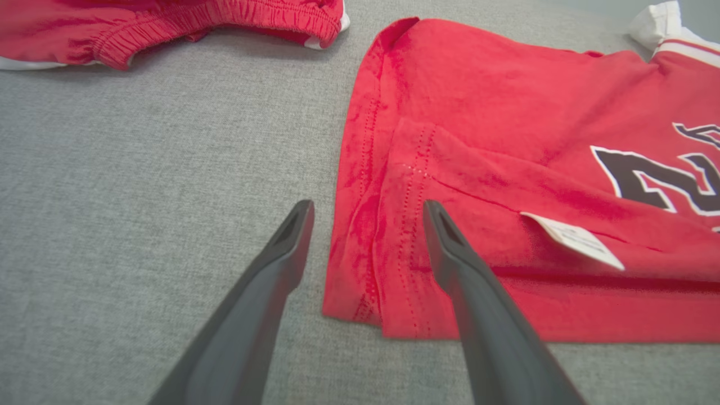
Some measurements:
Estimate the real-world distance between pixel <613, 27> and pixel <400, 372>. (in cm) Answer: 40.5
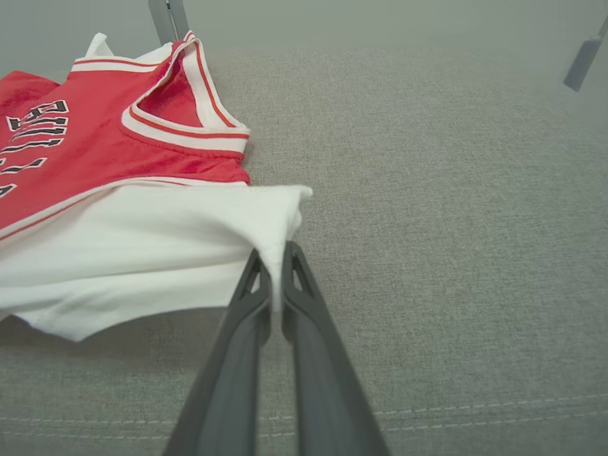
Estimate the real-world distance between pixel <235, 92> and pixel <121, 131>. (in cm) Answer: 12.1
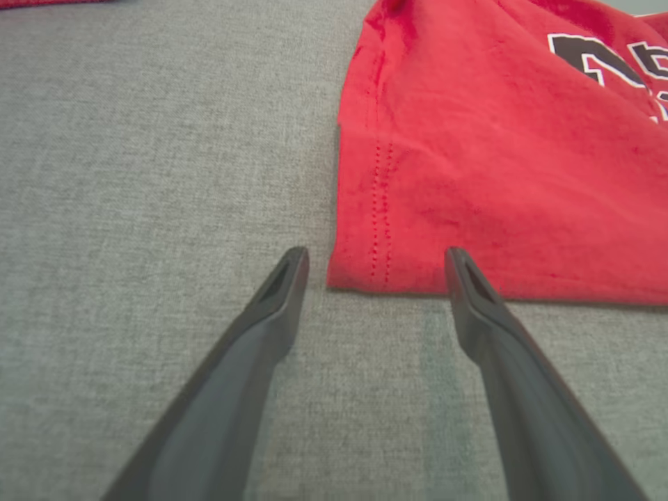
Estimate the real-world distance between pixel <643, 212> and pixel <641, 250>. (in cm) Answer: 2.4
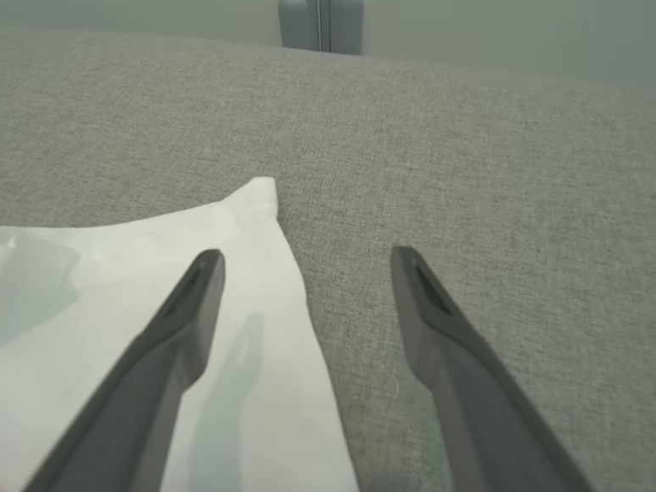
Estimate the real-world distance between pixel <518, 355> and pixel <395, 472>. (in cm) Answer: 5.4
